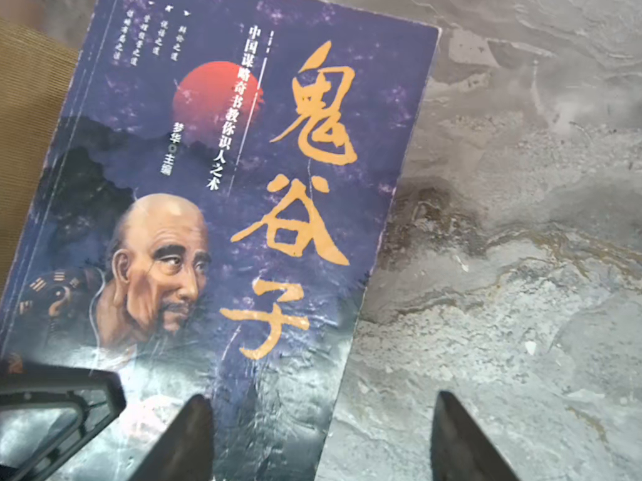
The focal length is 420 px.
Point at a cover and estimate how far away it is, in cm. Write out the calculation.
Position in the image: (195, 260)
Endpoints: (35, 197), (364, 289)
Apparent size = √((364 − 35)² + (289 − 197)²) = 342 px
Real size ≈ 13.5 cm
Distance = focal length × real size ÷ apparent size = 420 × 13.5 ÷ 342 = 16.6 cm
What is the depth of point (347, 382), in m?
0.254
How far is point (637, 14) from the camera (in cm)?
21.4
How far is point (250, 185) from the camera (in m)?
0.163
